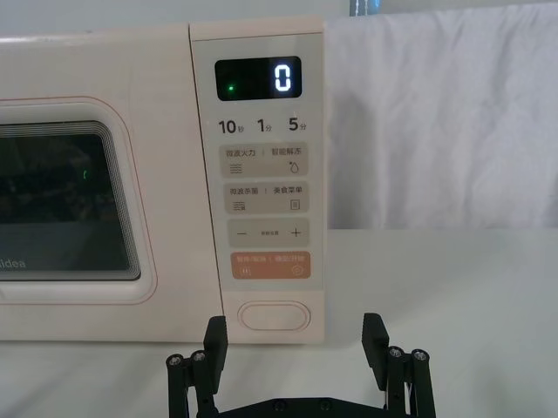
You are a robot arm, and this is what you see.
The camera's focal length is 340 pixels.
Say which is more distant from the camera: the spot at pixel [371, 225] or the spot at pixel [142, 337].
spot at pixel [371, 225]
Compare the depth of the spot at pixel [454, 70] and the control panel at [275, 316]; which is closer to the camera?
control panel at [275, 316]
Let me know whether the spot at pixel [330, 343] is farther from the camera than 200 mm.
Yes.
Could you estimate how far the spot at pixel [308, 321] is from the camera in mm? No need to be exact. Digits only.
275
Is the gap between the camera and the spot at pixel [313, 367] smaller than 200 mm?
No.
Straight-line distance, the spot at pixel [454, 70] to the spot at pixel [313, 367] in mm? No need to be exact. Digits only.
471
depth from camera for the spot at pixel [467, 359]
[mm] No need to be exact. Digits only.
279
